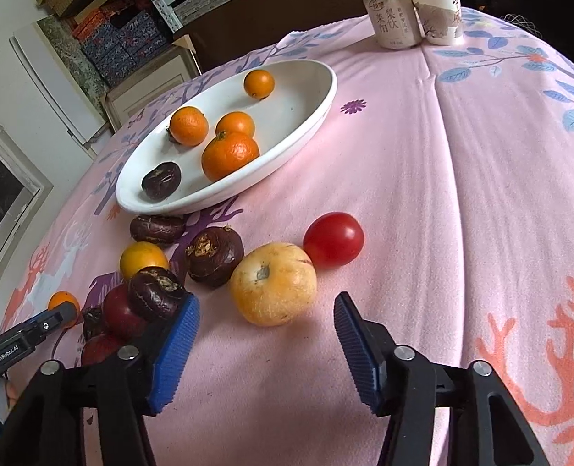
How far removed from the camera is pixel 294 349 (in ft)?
0.432

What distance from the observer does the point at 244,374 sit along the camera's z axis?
0.132 m

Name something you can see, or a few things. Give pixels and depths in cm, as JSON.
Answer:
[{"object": "pale yellow round fruit", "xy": [273, 283], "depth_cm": 12.6}, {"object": "drink can", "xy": [390, 17], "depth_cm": 25.6}, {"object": "white oval plate", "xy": [289, 111], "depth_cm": 26.9}, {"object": "dark brown fruit", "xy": [162, 181], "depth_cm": 23.9}, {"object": "paper cup", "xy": [438, 13], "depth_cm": 22.0}, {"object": "red fruit", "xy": [333, 239], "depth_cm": 13.7}]

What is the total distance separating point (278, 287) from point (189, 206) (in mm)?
100

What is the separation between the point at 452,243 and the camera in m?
0.127

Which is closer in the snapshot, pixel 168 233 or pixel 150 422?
pixel 150 422

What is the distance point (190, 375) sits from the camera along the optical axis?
14.2cm

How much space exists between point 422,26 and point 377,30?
0.063 m

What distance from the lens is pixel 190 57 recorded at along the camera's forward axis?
3.244ft

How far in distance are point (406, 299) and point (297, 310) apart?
0.052 metres

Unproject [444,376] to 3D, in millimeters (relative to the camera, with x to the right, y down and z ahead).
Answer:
(48, 43, 68)

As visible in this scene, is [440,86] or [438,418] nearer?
[438,418]

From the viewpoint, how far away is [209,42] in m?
0.980

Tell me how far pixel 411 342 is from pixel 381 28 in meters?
0.358

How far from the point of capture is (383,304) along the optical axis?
0.416 feet

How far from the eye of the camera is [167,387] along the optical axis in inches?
2.73

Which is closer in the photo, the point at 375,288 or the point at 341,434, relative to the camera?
the point at 341,434

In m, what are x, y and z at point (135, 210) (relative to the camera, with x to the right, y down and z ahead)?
(-0.121, -0.018, 0.204)
